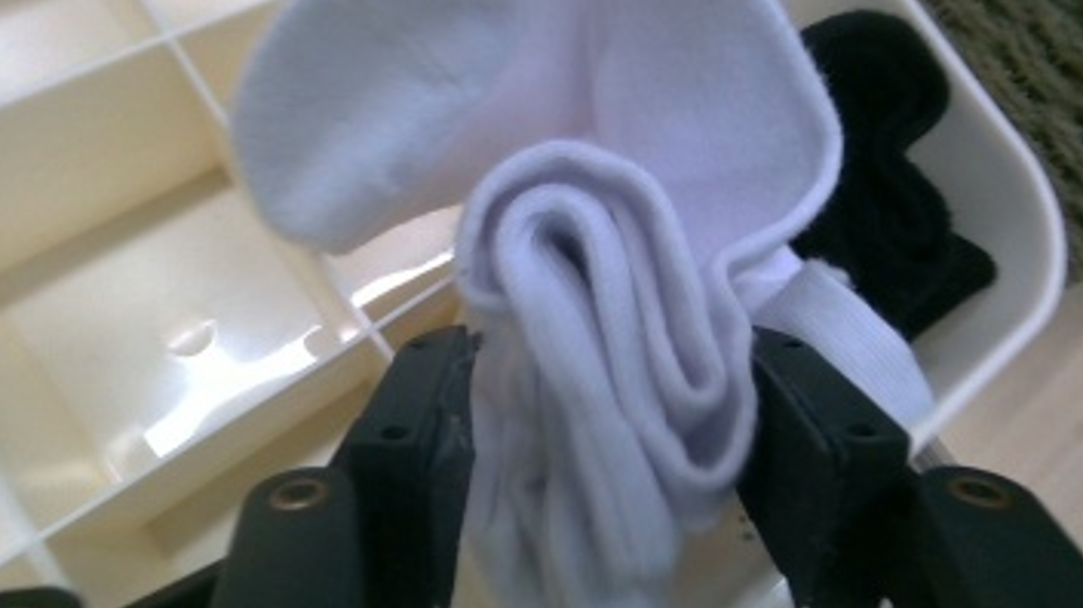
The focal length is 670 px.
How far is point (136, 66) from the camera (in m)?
0.12
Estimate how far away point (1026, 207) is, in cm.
12.6
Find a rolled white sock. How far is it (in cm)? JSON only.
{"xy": [608, 348], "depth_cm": 8.6}
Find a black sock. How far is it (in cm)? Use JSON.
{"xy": [882, 198], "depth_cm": 12.6}
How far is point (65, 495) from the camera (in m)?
0.11
